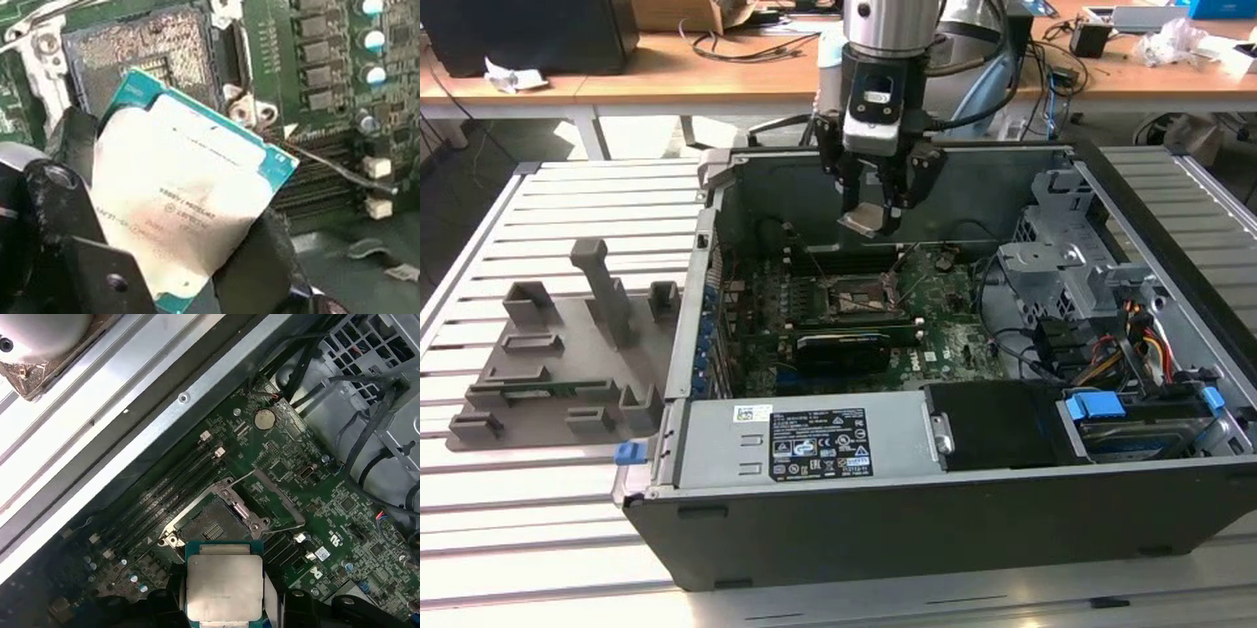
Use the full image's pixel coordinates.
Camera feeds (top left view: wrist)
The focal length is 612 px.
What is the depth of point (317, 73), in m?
0.253
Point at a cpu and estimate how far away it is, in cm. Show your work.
Location: (183, 205)
Edge pixels: (94, 156), (241, 239)
Size in the image = sqrt((241 - 94)^2 + (239 - 156)^2) = 169 px
Physical size: about 4.2 cm
Depth = focal length * physical size / size in the image = 612 * 4.2 / 169 = 15.2 cm
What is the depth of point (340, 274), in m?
0.269
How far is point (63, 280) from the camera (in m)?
0.089
